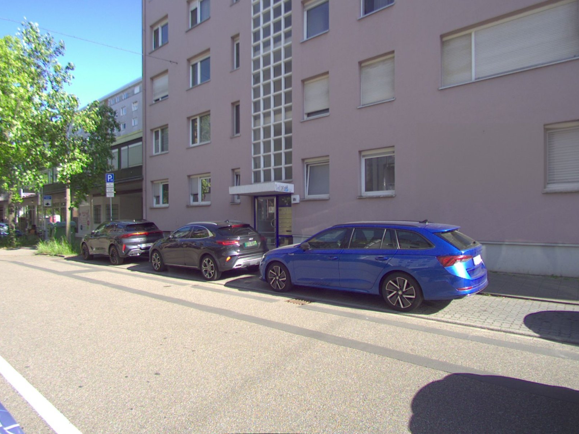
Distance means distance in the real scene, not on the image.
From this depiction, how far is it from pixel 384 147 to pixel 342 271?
18.5 feet

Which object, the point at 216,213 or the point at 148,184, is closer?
the point at 216,213

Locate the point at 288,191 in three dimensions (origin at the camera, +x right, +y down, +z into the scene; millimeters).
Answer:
(-29, -875, 12778)

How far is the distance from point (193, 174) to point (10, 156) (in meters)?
12.1

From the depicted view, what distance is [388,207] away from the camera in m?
10.9

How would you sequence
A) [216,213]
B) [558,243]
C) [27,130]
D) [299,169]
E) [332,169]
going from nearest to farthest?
[558,243] < [332,169] < [299,169] < [216,213] < [27,130]

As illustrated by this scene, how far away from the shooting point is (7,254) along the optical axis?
18.2 m

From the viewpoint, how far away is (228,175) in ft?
49.9

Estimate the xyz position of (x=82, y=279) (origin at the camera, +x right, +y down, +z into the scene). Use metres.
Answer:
(-5.67, 1.67, 9.57)

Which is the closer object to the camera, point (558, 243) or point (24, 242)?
point (558, 243)

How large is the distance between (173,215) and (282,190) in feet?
25.1

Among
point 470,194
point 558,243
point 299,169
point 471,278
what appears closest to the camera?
point 471,278

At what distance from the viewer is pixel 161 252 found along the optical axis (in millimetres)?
10653

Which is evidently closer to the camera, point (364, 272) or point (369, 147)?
point (364, 272)

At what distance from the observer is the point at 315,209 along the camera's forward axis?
12488 mm

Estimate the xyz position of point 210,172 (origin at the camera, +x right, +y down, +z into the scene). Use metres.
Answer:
(-3.55, -1.95, 15.97)

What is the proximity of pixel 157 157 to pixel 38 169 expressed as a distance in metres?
6.17

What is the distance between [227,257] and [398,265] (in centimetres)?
440

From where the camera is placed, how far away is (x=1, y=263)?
14.0 meters

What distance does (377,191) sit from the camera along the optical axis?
1133 cm

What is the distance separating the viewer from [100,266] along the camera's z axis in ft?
42.3

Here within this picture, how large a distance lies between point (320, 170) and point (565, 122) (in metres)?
6.74

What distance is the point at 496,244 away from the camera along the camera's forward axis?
9177mm
